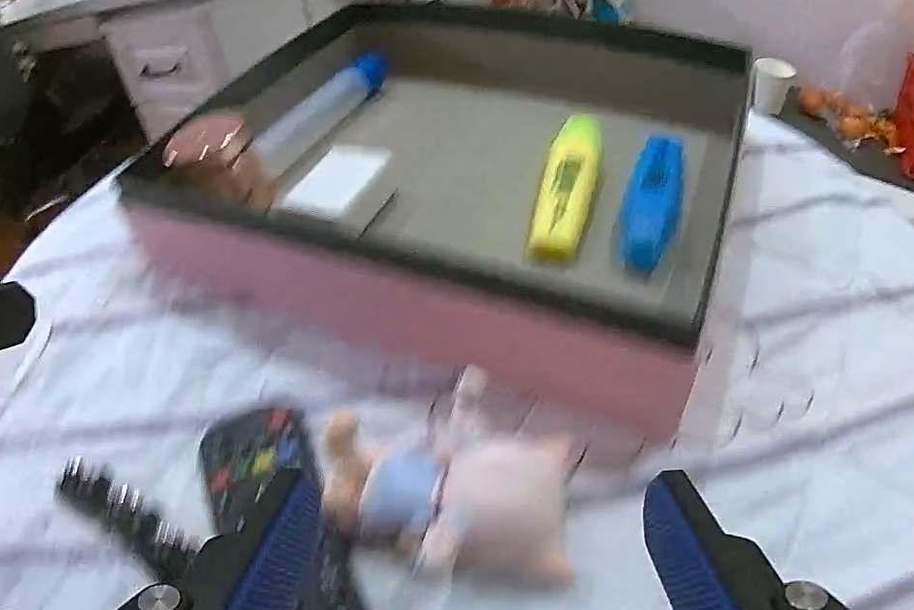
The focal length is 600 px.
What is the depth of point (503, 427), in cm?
21.6
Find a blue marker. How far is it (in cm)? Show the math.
Position in the image: (650, 203)
Edge pixels: (623, 198), (683, 213)
Size in the image = √((683 - 623)² + (213 - 198)²) = 62 px
Actual size ≈ 2.9 cm
Distance = focal length × actual size / size in the image = 600 × 2.9 / 62 = 28.1 cm
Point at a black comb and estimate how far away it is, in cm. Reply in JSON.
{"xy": [119, 509], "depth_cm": 19.1}
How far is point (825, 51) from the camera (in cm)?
90.3
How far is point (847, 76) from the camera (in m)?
0.832
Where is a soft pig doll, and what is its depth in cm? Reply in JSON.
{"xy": [477, 490], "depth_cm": 16.7}
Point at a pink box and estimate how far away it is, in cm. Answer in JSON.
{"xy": [411, 304], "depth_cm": 21.7}
